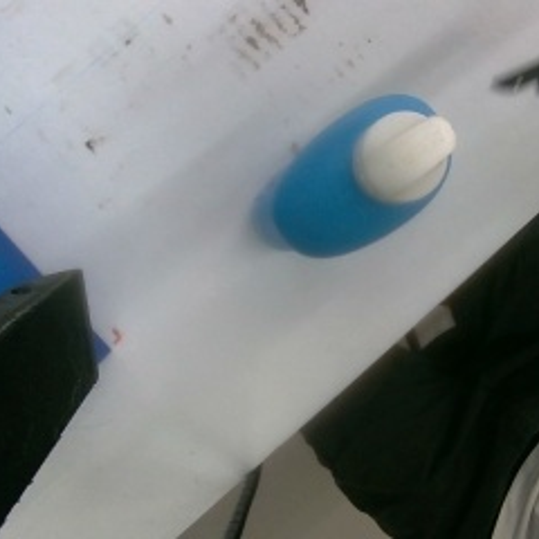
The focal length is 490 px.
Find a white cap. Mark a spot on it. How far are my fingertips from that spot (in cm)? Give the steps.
Where the fingertips would meet: at (325, 302), depth ≈ 11.4 cm
White cap: at (407, 144), depth ≈ 17.0 cm
Ahead = object depth − fingertip depth = 17.0 − 11.4 = 5.6 cm
Right of the fingertips ≈ 3.4 cm
Down from the fingertips ≈ -5.1 cm
Distance = √(ahead² + right² + down²) = √(5.6² + 3.4² + (-5.1)²) = 8.3 cm
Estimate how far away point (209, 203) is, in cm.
35.3
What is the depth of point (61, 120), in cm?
33.5
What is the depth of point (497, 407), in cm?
50.3
